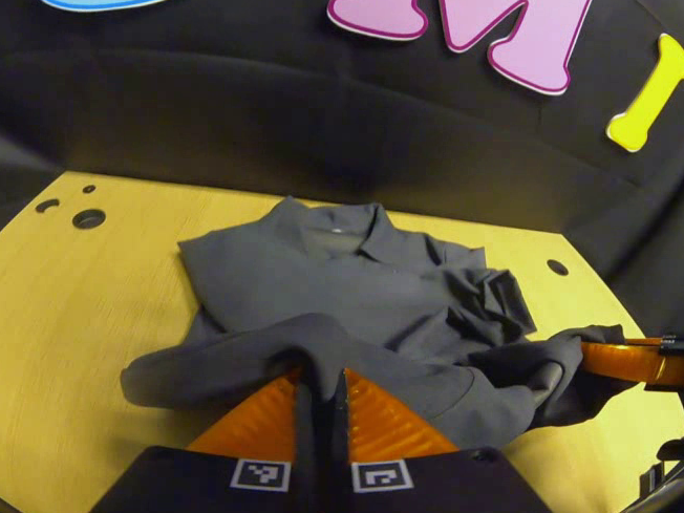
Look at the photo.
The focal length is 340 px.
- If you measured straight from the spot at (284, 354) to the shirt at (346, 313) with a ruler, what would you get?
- 21.5 cm
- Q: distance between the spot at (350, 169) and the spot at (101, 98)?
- 39.1 cm
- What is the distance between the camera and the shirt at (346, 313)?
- 36.0 cm
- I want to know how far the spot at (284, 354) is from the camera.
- 14.9 cm
